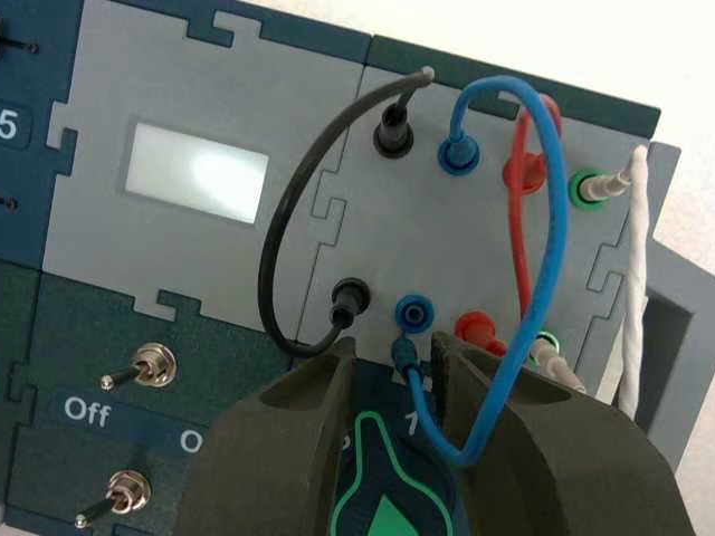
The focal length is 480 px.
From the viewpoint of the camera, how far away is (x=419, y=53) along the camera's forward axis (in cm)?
15.6

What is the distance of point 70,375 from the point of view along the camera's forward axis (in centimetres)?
18.1

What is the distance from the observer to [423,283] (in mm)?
166

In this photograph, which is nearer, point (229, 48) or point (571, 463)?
point (571, 463)

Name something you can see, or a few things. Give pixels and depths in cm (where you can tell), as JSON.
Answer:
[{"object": "red wire", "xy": [524, 168]}, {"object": "green knob", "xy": [382, 491], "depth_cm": 15.6}, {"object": "white wire", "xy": [632, 280]}, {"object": "display", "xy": [196, 170], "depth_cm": 16.7}, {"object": "blue wire", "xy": [558, 223]}, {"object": "black wire", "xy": [268, 259]}]

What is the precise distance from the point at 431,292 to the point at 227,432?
0.103 m

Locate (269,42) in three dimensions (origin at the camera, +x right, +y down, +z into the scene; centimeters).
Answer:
(-2.9, -7.6, 15.9)

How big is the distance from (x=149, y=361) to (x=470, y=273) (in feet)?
0.398

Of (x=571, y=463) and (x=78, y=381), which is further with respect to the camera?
(x=78, y=381)

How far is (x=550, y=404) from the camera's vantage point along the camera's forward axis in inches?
3.40

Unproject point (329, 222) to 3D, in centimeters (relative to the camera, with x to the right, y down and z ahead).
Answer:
(-1.0, -1.6, 16.6)

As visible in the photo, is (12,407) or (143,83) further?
(12,407)

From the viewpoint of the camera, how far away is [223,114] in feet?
0.537

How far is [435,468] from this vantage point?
0.172 meters

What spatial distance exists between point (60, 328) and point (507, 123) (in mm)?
178

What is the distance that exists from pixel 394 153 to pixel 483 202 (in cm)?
3.4

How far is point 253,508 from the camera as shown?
6.9 centimetres

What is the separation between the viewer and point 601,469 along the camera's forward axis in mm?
70
